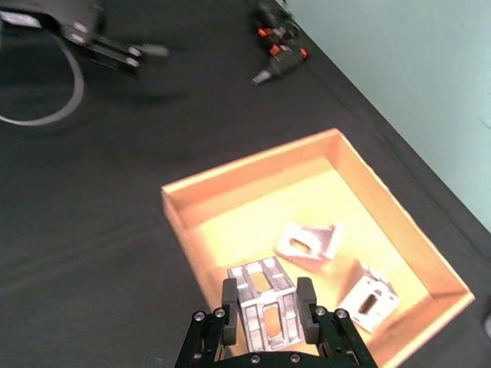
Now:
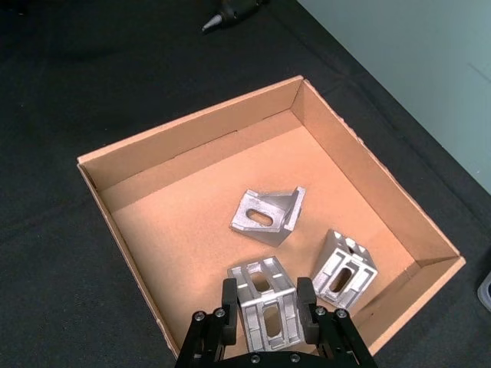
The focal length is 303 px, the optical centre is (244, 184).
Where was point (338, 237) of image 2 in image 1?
[365, 267]
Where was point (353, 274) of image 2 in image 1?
[378, 299]
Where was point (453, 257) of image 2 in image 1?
[462, 291]
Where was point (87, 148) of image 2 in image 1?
[162, 177]
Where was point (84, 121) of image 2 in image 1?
[159, 155]
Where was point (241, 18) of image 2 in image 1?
[284, 73]
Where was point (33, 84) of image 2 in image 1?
[120, 122]
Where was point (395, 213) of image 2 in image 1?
[413, 251]
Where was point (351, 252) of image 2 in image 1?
[376, 281]
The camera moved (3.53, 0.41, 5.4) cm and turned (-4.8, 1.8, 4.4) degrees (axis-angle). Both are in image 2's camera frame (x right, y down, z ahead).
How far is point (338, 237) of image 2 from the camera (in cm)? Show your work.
In image 1: (365, 267)
Lens distortion: small
Corrected for the turn = (365, 267) rotated by (4.8, -1.8, -4.4) degrees = (357, 231)
Parallax in x = 357 - 338 = 19 px
Pixels from centre = 357 - 244 = 113 px
Depth = (focal length * move right - pixels from centre * move ahead) / parallax = (303 * 3.53 - 113 * 5.4) / 19 = (1069.59 - 610.2) / 19 = 459.39 / 19 = 24.2 cm
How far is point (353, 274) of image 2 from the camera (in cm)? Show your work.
In image 1: (378, 299)
Lens distortion: small
Corrected for the turn = (378, 299) rotated by (4.8, -1.8, -4.4) degrees = (371, 260)
Parallax in x = 371 - 353 = 18 px
Pixels from centre = 371 - 244 = 127 px
Depth = (focal length * move right - pixels from centre * move ahead) / parallax = (303 * 3.53 - 127 * 5.4) / 18 = (1069.59 - 685.8) / 18 = 383.79 / 18 = 21.3 cm
